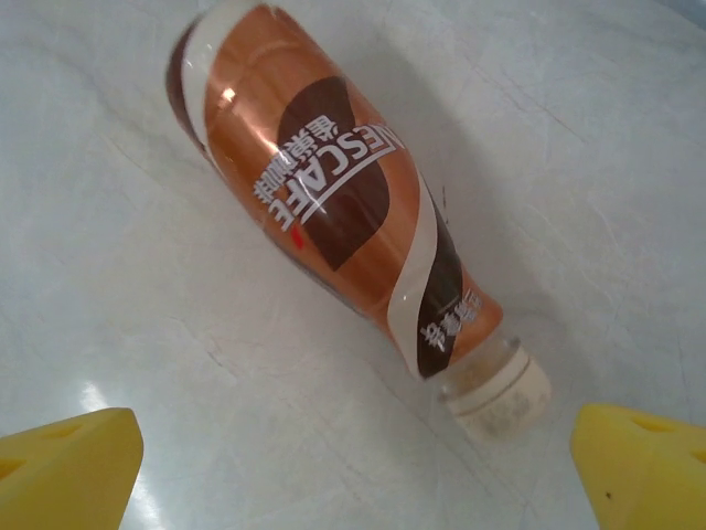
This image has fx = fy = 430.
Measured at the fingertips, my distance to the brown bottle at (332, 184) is 6.6 cm.
